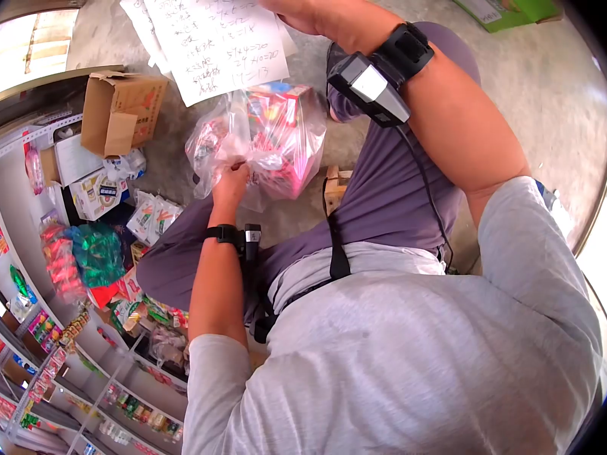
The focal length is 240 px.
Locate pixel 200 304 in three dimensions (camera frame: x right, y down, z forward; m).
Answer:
(-0.149, 0.113, 0.306)

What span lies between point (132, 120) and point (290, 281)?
28.79 inches

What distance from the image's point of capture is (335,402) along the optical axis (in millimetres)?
153

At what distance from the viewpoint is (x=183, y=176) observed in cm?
86.7

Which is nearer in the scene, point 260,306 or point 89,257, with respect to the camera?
point 260,306

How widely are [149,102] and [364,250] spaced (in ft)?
3.014

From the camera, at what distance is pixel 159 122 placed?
78.0cm

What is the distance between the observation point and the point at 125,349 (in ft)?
5.465

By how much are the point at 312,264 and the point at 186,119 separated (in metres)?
0.765

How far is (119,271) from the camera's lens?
38.35 inches

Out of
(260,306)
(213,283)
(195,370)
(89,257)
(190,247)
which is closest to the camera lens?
(195,370)

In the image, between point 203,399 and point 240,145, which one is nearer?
point 203,399

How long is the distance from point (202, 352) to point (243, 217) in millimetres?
718

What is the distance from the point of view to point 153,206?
0.936 meters

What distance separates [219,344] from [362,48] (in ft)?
1.148

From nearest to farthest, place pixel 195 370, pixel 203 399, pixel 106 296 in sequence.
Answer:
pixel 203 399 → pixel 195 370 → pixel 106 296

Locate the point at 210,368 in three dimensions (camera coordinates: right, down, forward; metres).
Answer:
(-0.109, 0.168, 0.226)

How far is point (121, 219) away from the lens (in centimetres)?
93.8

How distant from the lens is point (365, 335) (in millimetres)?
211

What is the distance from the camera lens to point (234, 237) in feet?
1.310

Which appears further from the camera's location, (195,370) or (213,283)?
(213,283)

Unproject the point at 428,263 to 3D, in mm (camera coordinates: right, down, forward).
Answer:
(190, 53, 317)

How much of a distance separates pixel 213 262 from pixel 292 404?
9.87 inches
